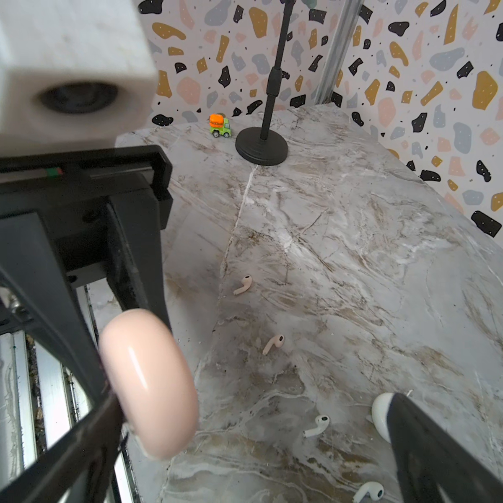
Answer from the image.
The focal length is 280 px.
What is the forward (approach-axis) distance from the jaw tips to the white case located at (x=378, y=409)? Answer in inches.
5.8
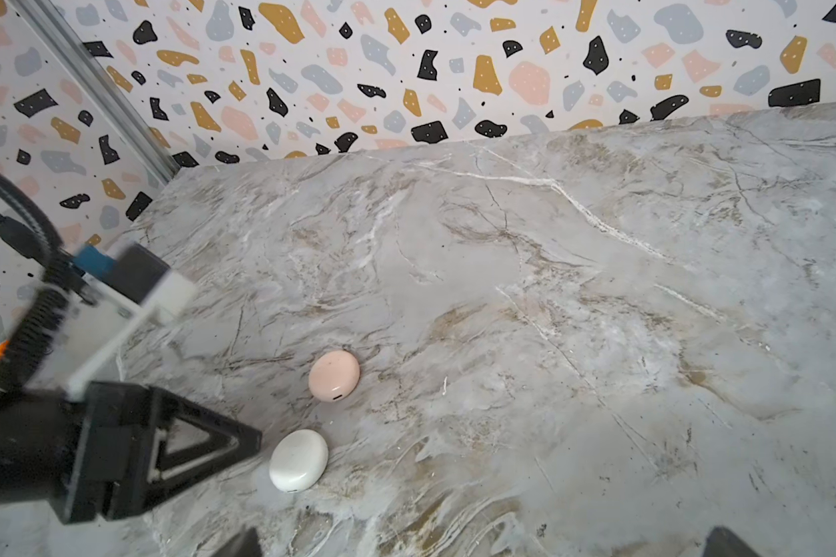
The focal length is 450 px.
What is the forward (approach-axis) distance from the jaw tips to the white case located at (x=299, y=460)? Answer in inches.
9.1
